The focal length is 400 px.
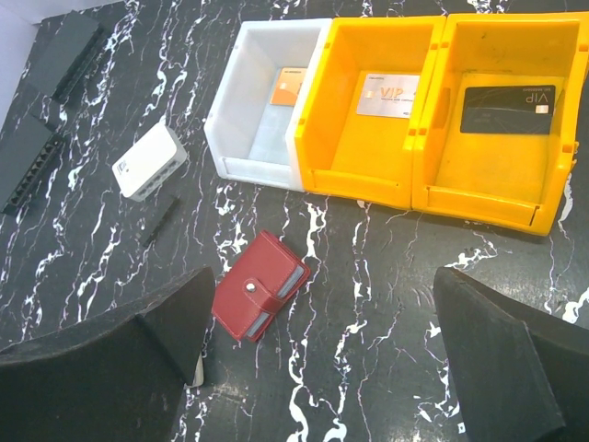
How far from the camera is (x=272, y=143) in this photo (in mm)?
511

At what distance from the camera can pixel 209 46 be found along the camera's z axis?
0.618 meters

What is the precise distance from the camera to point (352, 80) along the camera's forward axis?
0.459m

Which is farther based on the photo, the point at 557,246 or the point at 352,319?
the point at 352,319

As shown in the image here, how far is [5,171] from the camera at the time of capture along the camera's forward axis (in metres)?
0.718

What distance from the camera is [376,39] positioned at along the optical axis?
414mm

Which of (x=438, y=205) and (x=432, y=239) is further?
(x=432, y=239)

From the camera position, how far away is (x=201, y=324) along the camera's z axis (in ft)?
0.444

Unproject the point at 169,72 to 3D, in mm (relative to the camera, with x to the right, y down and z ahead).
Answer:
(-194, -233, 643)

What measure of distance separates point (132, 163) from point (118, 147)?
85 mm

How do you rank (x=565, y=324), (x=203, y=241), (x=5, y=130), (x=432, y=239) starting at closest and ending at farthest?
1. (x=565, y=324)
2. (x=432, y=239)
3. (x=203, y=241)
4. (x=5, y=130)

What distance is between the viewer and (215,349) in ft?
1.532

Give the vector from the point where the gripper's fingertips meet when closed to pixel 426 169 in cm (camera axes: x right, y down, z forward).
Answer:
(10.9, -6.7, 20.6)

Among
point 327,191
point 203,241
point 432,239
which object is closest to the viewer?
point 432,239

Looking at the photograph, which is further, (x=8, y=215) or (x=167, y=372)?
(x=8, y=215)

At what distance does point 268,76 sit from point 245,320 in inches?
12.21

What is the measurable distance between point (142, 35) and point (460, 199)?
61.9 cm

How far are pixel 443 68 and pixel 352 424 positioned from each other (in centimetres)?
34.2

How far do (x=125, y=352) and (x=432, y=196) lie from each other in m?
0.318

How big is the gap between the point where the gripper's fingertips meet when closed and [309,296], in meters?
0.290

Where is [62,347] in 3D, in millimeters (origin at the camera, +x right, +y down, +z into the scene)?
(-46, 25, 82)

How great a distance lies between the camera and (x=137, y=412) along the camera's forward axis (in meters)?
0.091

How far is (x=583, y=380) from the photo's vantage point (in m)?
0.058

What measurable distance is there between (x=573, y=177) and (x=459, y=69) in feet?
0.509

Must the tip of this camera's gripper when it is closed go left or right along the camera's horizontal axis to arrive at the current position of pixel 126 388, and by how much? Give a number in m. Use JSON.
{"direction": "left", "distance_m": 0.046}

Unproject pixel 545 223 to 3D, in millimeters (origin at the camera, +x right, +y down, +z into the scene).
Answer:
(208, 2, 312)

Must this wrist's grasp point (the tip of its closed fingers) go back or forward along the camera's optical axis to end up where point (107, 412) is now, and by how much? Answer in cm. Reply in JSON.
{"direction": "back", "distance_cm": 6.9}
